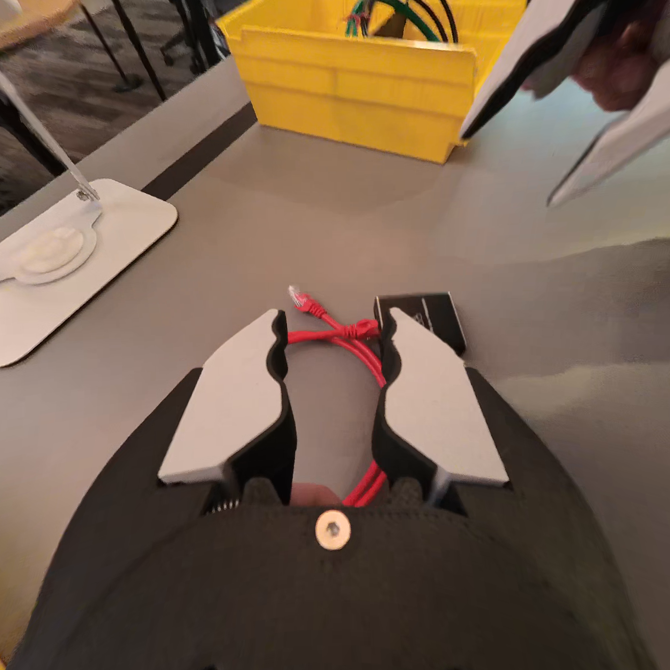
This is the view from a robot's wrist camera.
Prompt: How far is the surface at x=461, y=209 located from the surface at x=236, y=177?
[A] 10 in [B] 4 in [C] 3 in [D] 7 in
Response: A

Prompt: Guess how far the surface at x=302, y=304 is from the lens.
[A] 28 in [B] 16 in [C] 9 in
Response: C

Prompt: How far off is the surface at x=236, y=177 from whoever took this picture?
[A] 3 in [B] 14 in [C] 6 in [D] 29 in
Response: B

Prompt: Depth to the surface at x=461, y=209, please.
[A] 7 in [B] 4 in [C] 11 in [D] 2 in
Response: C

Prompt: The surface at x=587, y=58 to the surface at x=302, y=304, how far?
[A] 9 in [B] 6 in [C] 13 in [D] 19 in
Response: A

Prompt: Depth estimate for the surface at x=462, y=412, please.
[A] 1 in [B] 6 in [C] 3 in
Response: C

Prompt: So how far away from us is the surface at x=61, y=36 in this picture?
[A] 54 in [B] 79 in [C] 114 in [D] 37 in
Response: C

